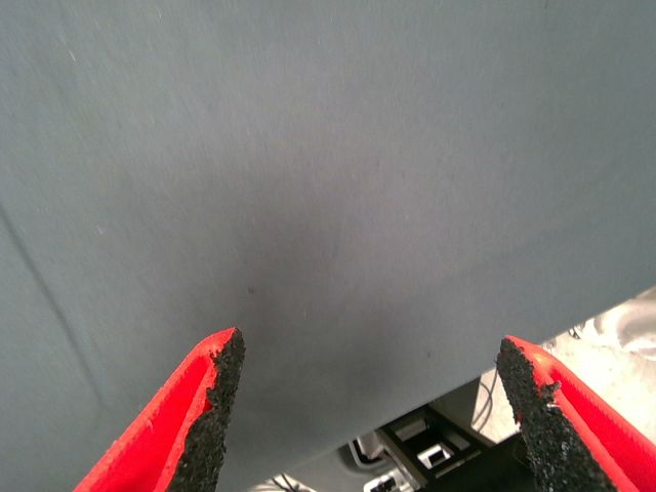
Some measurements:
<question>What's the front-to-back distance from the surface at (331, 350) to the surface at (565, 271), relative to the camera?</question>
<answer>0.029 m</answer>
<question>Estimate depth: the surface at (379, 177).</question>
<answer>0.173 m</answer>
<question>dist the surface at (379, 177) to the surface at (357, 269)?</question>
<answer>0.041 m</answer>
